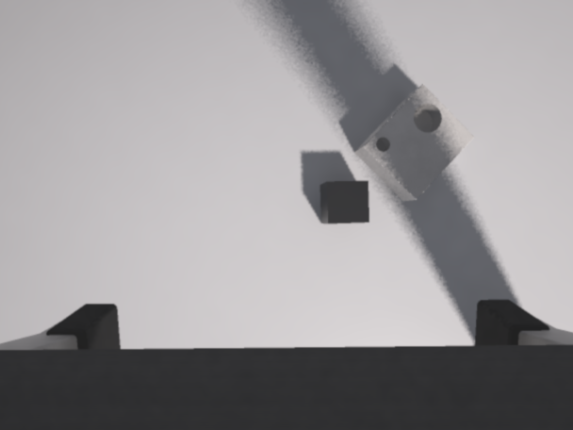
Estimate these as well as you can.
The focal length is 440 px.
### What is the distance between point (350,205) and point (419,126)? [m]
0.11

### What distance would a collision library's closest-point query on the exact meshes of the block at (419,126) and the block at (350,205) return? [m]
0.02

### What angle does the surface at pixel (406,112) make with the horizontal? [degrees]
0

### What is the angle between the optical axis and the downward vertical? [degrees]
5

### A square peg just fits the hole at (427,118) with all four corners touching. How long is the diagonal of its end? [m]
0.03

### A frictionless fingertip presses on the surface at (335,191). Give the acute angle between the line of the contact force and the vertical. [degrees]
0

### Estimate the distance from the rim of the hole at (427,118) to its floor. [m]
0.02

